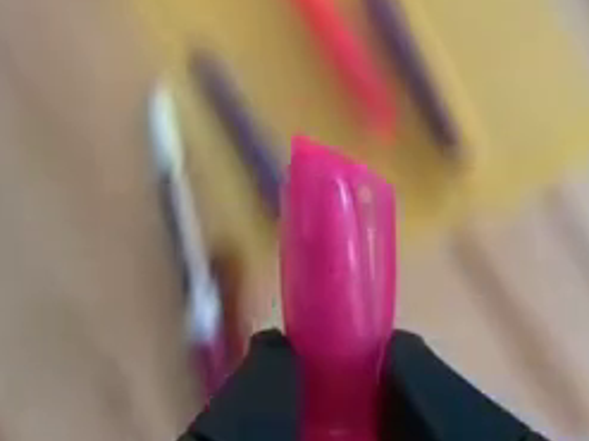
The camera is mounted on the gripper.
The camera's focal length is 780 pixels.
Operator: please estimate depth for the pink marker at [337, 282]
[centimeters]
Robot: Close to 9.9 centimeters.
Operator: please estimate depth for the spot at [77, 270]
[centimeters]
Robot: Close to 27.0 centimeters.
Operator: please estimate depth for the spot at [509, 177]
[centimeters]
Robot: Close to 31.1 centimeters.
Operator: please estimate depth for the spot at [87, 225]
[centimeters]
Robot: Close to 27.3 centimeters.
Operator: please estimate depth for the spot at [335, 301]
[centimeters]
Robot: Close to 9.9 centimeters.
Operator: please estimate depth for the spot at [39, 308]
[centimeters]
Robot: Close to 26.6 centimeters.
